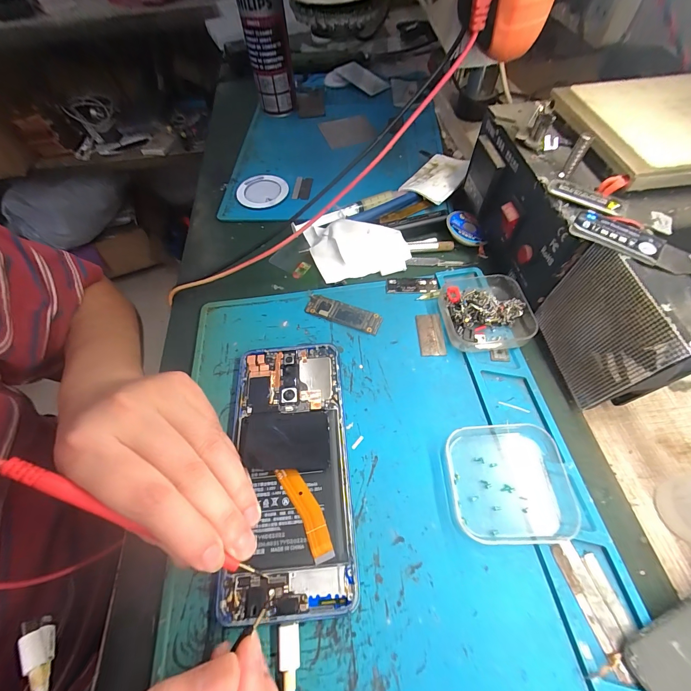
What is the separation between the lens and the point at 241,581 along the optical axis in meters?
0.172

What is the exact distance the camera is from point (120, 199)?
115.1 cm

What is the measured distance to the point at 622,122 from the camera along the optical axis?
0.670ft

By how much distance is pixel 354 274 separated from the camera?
0.291 meters

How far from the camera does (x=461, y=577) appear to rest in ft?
0.572

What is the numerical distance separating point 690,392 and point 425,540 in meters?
0.215

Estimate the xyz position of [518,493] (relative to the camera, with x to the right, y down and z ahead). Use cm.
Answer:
(10.3, 8.8, 19.0)

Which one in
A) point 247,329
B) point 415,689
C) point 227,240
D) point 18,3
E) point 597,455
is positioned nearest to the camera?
point 415,689

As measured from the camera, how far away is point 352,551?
0.582ft

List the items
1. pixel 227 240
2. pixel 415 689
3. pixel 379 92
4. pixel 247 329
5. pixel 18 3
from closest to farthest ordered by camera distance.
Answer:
pixel 415 689
pixel 247 329
pixel 227 240
pixel 379 92
pixel 18 3

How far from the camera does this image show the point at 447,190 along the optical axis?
1.046 ft

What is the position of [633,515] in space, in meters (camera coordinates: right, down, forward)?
(0.170, 0.101, 0.189)

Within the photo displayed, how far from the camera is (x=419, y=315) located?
26.4 cm

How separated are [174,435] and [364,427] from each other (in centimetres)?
11.6

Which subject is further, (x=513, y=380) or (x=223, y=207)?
(x=223, y=207)

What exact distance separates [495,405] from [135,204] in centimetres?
148.0

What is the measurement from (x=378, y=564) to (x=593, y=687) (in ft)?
0.351

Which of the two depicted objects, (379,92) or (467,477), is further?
(379,92)

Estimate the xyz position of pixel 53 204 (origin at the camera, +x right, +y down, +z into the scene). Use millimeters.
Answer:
(-978, -472, 1069)

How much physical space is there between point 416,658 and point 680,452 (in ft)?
0.673

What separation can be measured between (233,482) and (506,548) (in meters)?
0.157

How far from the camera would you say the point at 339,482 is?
0.197m

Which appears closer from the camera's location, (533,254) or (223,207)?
(533,254)
